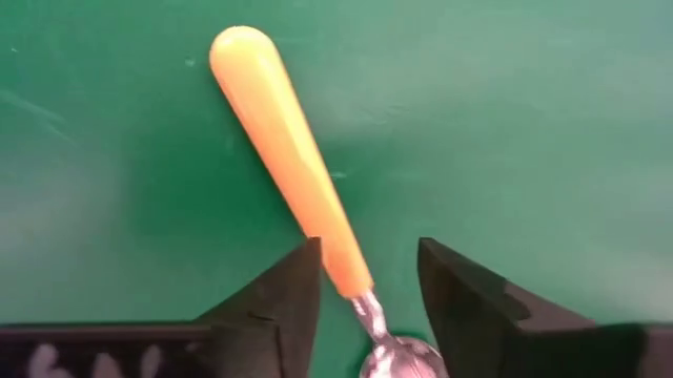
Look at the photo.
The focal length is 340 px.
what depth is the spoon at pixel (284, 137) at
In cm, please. 11.4cm
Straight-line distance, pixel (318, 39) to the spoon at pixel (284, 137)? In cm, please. 3.8cm
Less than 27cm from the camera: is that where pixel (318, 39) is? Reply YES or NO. YES
